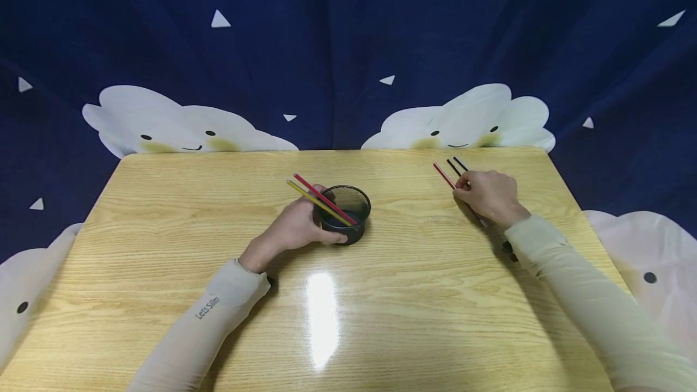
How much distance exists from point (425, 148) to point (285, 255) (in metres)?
0.416

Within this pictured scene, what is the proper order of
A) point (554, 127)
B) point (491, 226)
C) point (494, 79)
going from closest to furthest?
point (494, 79) → point (491, 226) → point (554, 127)

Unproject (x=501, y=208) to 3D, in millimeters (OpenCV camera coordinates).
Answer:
(252, 23, 420)

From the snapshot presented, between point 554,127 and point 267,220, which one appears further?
point 554,127

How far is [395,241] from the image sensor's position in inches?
19.34

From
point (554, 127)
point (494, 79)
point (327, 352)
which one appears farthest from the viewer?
point (554, 127)

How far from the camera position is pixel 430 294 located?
0.437 m

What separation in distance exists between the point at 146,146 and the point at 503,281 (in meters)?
0.791

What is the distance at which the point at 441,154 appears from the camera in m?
0.607

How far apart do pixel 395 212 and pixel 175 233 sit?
43.0 cm

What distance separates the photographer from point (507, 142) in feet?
1.988

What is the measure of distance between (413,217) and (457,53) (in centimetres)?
31.5

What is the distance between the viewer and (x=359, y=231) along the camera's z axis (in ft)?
1.615

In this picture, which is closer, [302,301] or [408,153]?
[302,301]

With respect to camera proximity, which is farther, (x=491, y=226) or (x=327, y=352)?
(x=491, y=226)

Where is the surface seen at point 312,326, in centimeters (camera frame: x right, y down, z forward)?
(-5.3, 23.1, 41.2)

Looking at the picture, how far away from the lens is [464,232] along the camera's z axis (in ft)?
1.646

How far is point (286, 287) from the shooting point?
0.443m

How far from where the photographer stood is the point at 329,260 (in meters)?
0.469

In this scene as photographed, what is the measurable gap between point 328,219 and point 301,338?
21.3cm

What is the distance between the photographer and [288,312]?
42.3cm

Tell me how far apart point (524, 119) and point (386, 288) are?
0.475 meters

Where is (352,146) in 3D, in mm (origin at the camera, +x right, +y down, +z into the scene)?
(17, -127, 604)
